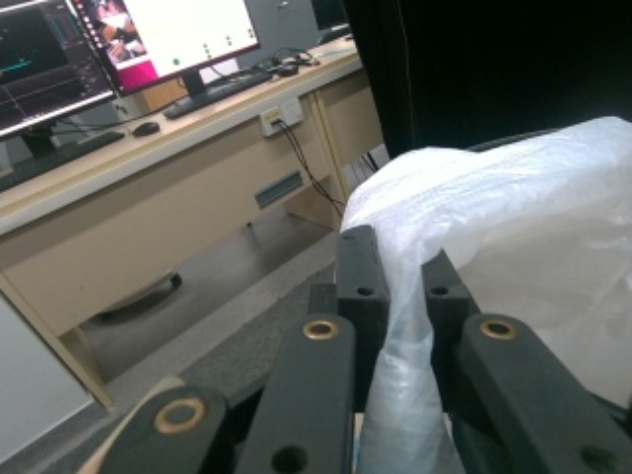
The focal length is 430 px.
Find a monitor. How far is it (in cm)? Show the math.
Location: (160, 38)
Opposite edges: (97, 47), (255, 47)
Apparent span = 255 - 97 = 158 px
True span ≈ 59.5 cm
Distance = focal length × true span / apparent span = 430 × 59.5 / 158 = 161.9 cm
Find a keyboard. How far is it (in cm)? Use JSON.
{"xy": [30, 168], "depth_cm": 137.0}
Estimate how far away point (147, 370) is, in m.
1.54
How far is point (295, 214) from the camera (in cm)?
230.7
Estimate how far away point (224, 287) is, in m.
1.88
